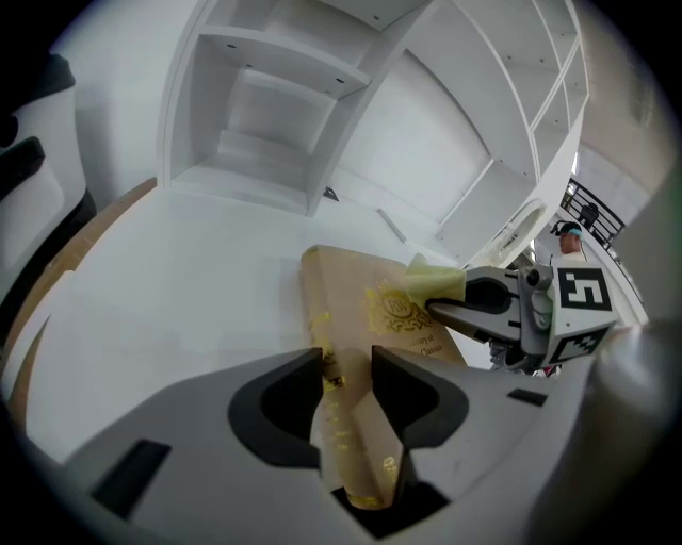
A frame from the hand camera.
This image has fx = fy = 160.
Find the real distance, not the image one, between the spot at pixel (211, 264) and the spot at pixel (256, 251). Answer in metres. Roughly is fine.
0.06 metres
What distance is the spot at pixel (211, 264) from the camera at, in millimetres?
145 millimetres
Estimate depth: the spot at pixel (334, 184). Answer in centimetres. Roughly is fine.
48 centimetres
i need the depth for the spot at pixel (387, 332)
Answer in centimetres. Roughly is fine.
13 centimetres
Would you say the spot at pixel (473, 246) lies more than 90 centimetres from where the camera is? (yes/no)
No
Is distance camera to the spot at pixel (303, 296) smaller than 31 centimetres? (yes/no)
Yes
